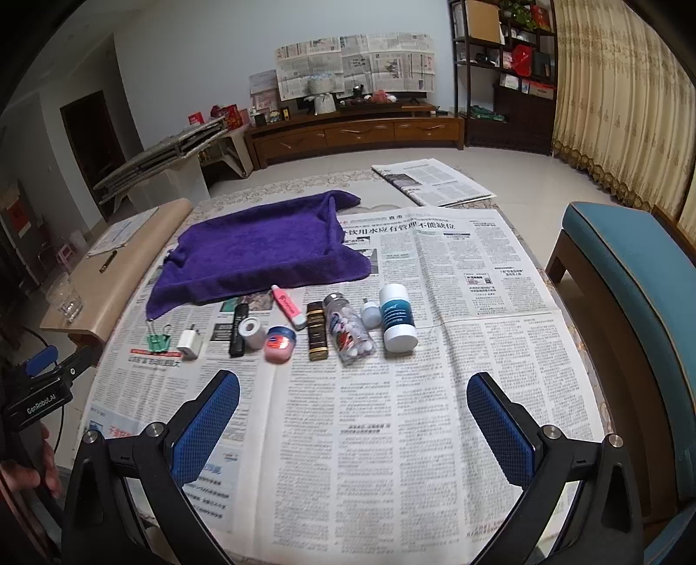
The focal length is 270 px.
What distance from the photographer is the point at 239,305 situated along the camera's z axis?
35.4 cm

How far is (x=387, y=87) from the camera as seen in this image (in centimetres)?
166.5

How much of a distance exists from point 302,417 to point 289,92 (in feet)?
7.706

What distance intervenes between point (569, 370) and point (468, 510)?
198mm

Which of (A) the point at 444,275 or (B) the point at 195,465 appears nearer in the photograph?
(B) the point at 195,465

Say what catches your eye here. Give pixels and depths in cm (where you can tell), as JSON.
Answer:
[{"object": "clear pill bottle", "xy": [350, 332]}, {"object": "pink jar", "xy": [280, 343], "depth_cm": 29.5}, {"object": "small white roll", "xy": [252, 332], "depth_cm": 29.7}, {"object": "pink tube", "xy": [288, 306], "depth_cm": 34.2}, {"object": "purple towel", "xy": [261, 252], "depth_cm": 44.5}, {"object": "dark gold-trimmed case", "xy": [317, 332], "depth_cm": 31.1}]

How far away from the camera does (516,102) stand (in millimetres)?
1598

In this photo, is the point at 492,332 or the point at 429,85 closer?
the point at 492,332

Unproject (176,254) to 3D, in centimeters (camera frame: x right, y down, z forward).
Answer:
(-34.7, -8.4, 43.9)

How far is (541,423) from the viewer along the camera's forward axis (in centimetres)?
20.3

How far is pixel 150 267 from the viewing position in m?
0.496

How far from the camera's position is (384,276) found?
1.227 ft

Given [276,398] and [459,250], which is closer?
[276,398]

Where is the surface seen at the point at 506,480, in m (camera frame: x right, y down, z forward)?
(0.142, 0.171, 0.174)

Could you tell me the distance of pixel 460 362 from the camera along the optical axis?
0.876ft

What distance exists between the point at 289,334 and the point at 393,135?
211.4 centimetres

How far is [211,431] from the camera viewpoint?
75 millimetres

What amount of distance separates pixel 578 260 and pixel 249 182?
84.57 inches
